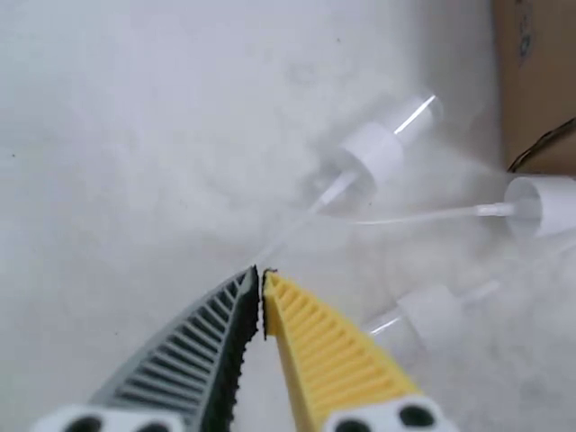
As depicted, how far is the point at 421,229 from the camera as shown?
16.8 centimetres

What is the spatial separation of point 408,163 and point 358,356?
10.3cm

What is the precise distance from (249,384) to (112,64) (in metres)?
0.163

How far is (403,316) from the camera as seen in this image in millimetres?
153

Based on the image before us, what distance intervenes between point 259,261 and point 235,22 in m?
0.119

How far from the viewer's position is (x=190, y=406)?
0.080 meters

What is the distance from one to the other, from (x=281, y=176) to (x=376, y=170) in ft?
0.136

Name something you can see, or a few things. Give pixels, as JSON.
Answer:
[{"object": "cardboard box", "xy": [536, 81]}]

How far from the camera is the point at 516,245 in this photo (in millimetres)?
166

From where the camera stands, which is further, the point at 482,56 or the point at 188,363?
the point at 482,56

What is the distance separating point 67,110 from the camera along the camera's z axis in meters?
0.197

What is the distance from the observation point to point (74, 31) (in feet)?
0.676

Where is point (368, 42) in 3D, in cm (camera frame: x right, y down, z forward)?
(3.7, -8.2, 19.2)

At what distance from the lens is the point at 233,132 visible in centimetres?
18.6

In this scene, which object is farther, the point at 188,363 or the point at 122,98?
the point at 122,98

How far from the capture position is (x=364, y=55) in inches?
7.49

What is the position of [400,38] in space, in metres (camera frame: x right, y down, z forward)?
(0.052, -0.084, 0.191)
